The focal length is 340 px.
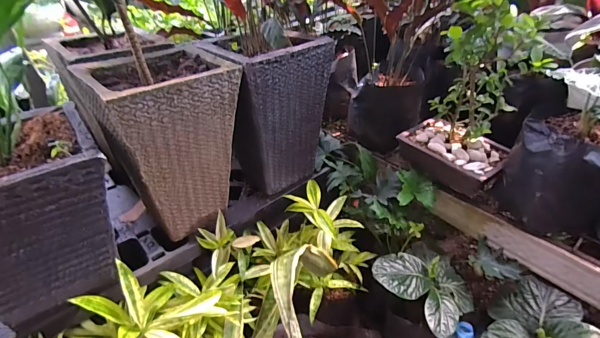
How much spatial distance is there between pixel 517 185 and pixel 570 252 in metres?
0.152

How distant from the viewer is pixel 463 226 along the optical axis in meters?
0.799

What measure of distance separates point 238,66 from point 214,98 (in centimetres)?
7.3

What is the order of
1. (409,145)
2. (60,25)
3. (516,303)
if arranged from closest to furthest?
(516,303), (409,145), (60,25)

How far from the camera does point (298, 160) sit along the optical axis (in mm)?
860

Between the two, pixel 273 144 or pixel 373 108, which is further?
pixel 373 108

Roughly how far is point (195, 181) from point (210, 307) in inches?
9.61

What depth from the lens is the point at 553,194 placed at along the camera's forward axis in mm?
655

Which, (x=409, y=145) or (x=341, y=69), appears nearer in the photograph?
(x=409, y=145)

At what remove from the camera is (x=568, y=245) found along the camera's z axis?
0.670 m

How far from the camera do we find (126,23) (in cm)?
56.2

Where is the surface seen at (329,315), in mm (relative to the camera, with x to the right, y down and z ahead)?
(81, 409, 953)

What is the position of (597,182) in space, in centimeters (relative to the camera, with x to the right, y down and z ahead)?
(54.6, 2.4, 62.6)

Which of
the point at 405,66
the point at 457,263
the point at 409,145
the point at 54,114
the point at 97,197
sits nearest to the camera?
the point at 97,197

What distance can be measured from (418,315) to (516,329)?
7.23 inches

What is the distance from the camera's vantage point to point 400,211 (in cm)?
84.2

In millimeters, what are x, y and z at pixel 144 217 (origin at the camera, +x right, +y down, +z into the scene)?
(-374, 115, 818)

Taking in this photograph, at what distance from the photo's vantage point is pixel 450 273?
809 mm

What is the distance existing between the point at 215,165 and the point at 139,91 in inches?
8.93

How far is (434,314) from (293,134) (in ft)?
1.619

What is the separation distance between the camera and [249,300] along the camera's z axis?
787 mm

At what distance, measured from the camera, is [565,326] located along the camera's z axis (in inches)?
24.92
